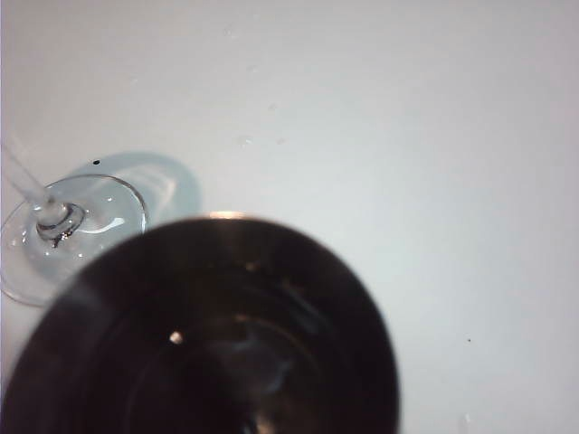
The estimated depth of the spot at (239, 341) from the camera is 7 in.
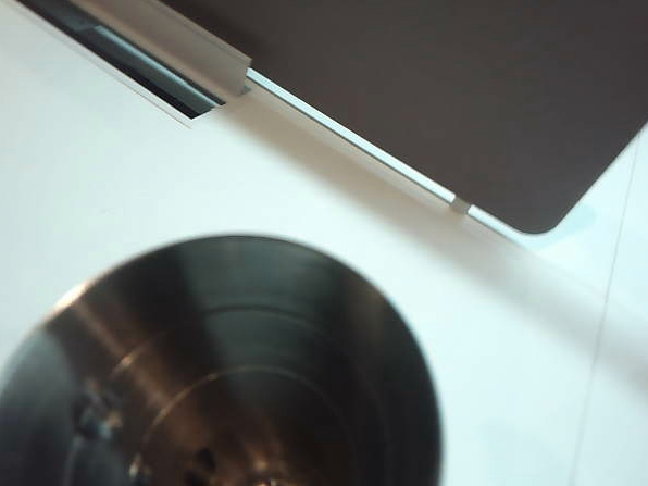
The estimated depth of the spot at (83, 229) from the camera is 17 in.
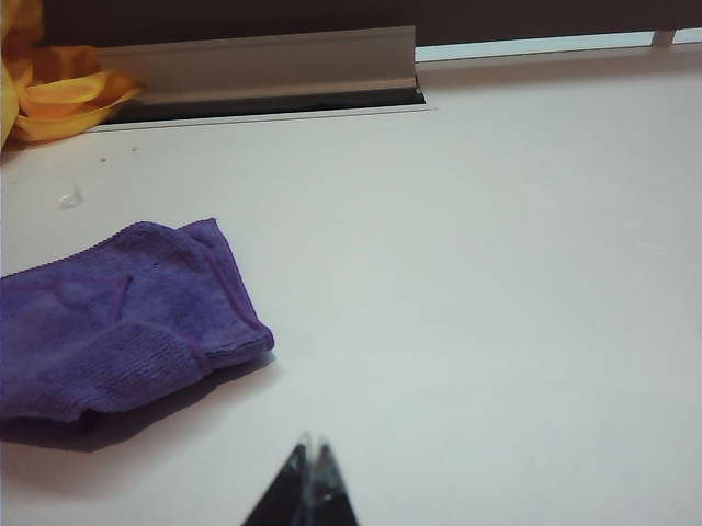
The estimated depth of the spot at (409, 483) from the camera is 8 in.
